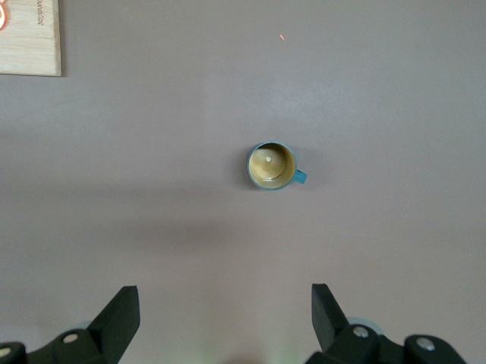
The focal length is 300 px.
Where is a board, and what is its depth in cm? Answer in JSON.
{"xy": [29, 33], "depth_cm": 53.0}
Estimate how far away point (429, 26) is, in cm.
53.7
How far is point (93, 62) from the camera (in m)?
0.552
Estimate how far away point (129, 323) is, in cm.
13.9
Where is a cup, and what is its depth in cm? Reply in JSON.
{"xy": [272, 161], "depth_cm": 57.7}
